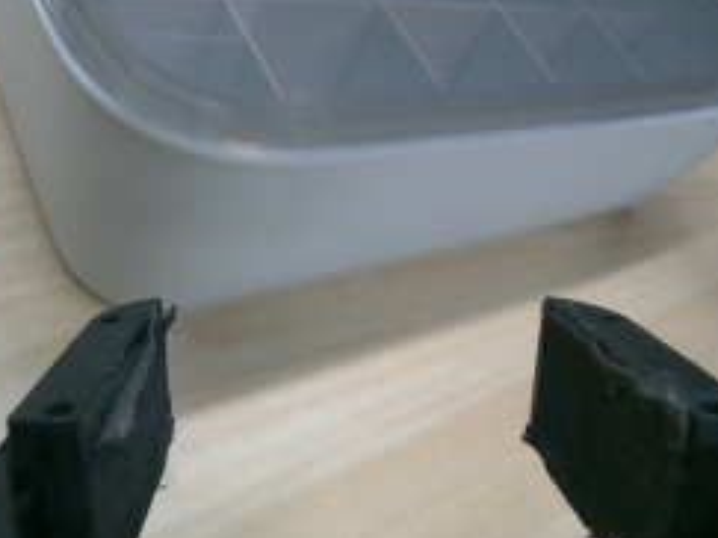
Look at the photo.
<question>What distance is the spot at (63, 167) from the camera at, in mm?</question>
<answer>Around 155 millimetres.</answer>
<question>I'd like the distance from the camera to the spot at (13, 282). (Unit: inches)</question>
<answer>Around 6.8 inches.</answer>
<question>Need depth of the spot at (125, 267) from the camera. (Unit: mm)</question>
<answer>Around 167 millimetres.</answer>
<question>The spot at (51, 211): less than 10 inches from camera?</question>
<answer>Yes.</answer>
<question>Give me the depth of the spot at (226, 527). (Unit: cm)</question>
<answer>Around 16.4 centimetres.</answer>
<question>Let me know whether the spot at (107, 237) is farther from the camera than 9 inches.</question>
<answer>No.</answer>
